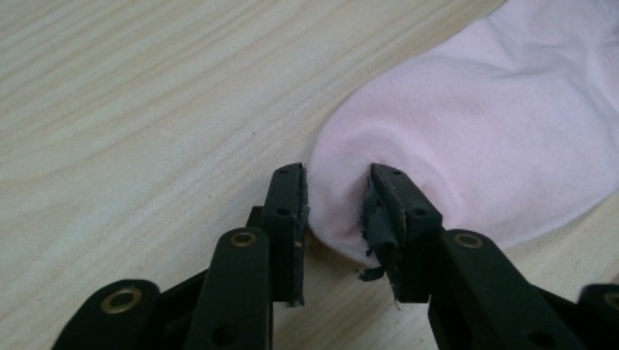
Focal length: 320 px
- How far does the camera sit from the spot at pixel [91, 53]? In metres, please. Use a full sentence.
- From where the picture was taken, the spot at pixel [91, 53] is about 0.128m away.
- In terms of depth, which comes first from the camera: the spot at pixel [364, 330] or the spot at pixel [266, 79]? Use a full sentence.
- Between the spot at pixel [266, 79] and the spot at pixel [364, 330], the nearer to the camera turns out to be the spot at pixel [364, 330].
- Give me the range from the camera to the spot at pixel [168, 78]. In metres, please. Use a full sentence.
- The camera is separated from the spot at pixel [168, 78] by 0.126m.
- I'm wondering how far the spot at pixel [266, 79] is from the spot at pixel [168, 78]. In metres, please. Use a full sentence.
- The spot at pixel [168, 78] and the spot at pixel [266, 79] sit about 0.039m from each other.
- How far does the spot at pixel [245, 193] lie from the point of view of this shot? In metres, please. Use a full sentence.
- In camera coordinates, the spot at pixel [245, 193] has a depth of 0.114m.
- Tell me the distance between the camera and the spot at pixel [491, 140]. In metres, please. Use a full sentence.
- The z-distance from the camera to the spot at pixel [491, 140] is 0.104m.
